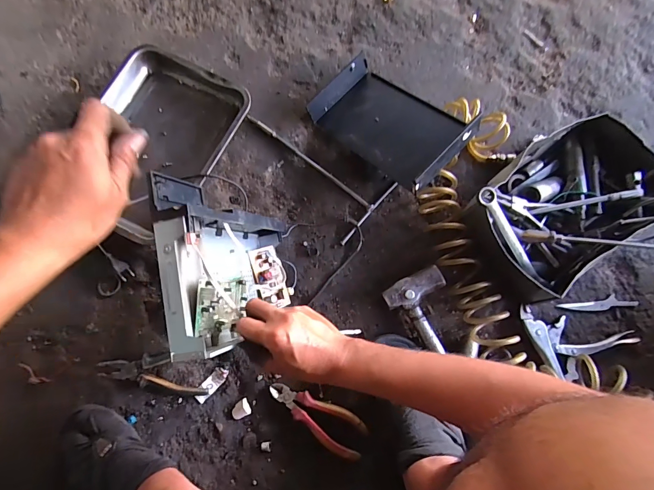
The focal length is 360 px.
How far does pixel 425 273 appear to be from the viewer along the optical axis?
613mm

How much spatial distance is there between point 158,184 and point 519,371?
449mm

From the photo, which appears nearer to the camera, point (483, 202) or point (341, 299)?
point (483, 202)

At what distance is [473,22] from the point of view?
0.772 m

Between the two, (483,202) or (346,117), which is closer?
(483,202)

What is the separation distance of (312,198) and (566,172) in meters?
0.467

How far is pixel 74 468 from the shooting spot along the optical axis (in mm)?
524

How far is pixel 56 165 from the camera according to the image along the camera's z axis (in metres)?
0.288

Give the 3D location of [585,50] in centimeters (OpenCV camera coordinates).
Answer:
(54.2, -40.9, 75.7)

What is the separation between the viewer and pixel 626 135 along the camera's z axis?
0.620 m

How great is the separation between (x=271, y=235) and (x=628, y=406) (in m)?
0.554

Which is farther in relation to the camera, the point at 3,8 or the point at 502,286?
the point at 3,8

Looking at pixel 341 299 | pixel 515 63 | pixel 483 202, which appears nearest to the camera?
pixel 483 202

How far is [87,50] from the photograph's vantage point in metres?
0.747

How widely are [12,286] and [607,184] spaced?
2.774 ft

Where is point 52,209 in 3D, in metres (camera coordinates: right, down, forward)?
(-0.218, -0.028, 0.283)

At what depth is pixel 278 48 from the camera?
2.486ft

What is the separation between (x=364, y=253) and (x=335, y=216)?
8.9 cm

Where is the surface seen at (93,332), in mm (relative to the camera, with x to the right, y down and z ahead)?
(-402, 151, 616)

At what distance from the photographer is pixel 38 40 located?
75.0 centimetres

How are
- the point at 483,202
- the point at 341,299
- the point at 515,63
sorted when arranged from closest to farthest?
the point at 483,202, the point at 341,299, the point at 515,63

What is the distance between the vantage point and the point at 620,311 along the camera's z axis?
25.18 inches

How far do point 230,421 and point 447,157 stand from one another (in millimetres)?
575
